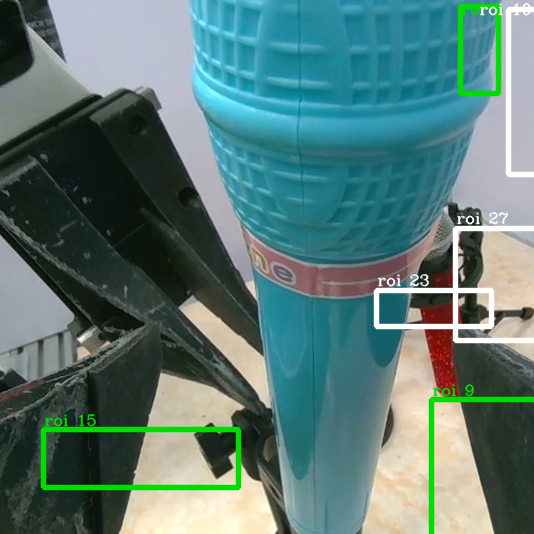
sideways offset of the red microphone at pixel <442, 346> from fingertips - 13.3 cm to the right.
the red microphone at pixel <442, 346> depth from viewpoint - 50.6 cm.
